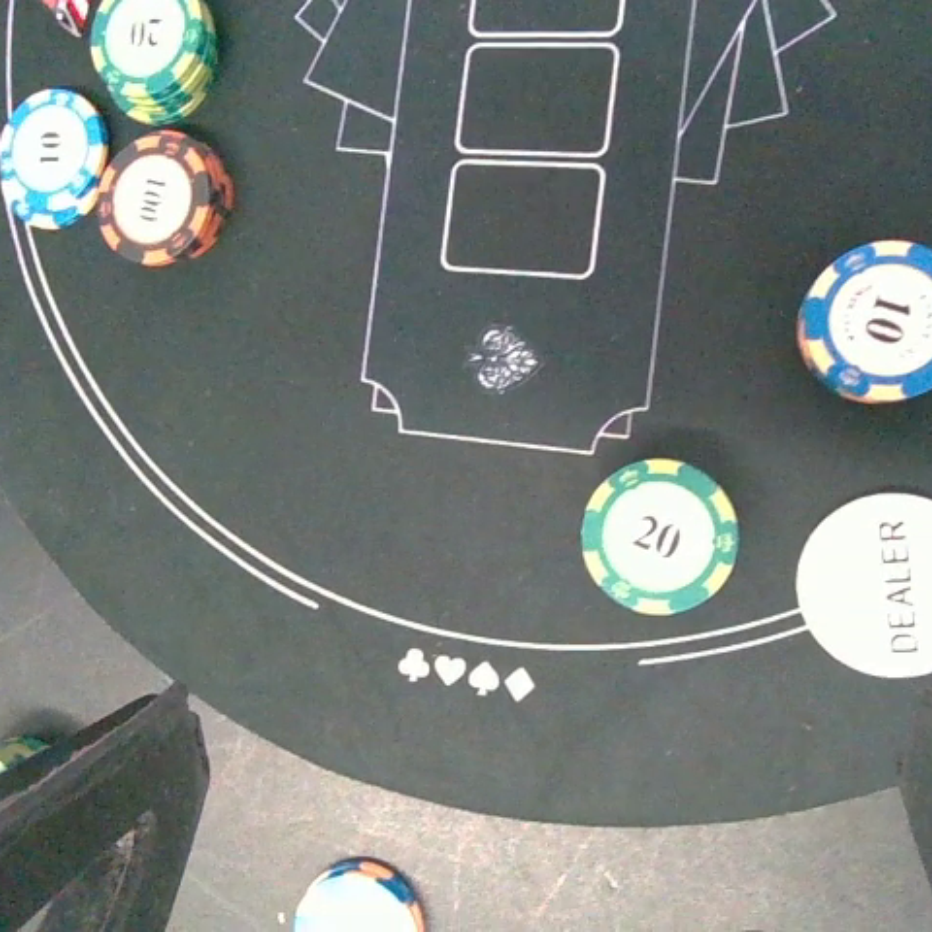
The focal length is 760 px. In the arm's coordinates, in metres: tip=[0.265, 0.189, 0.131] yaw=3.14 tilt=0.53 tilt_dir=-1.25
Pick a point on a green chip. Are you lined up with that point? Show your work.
Green chip: pixel (661, 534)
Spot straight below the gripper: (624, 614)
Error right in the picture ≈ 0.009 m
Error up in the picture ≈ 0.020 m
Picture right, in the arm's axes = (cos(yaw), sin(yaw)) = (cos(3.14), sin(3.14)) = (-1.000, 0.002)
Picture up, in the arm's axes = (-sin(yaw), cos(yaw)) = (-0.002, -1.000)
Move = error right × picture right + error up × picture up = 0.009 × (-1.000, 0.002) + 0.020 × (-0.002, -1.000) = (-0.009, -0.020) m
Goal = tip + move = (0.265, 0.189) + (-0.009, -0.020) = (0.256, 0.169) m
Distance to move = √((-0.009)² + (-0.020)²) = 0.022 m
Lined up (within 0.02 m)? 0.022 ≥ 0.02, so no
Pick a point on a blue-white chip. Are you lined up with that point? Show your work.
Blue-white chip: pixel (53, 144)
Spot straight below the gripper: (624, 614)
Error right in the picture ≈ -0.187 m
Error up in the picture ≈ 0.149 m
Picture right, in the arm's axes = (cos(yaw), sin(yaw)) = (cos(3.14), sin(3.14)) = (-1.000, 0.002)
Picture up, in the arm's axes = (-sin(yaw), cos(yaw)) = (-0.002, -1.000)
Move = error right × picture right + error up × picture up = -0.187 × (-1.000, 0.002) + 0.149 × (-0.002, -1.000) = (0.187, -0.149) m
Goal = tip + move = (0.265, 0.189) + (0.187, -0.149) = (0.452, 0.040) m
Distance to move = √(0.187² + (-0.149)²) = 0.239 m
Lined up (within 0.02 m)? 0.239 ≥ 0.02, so no
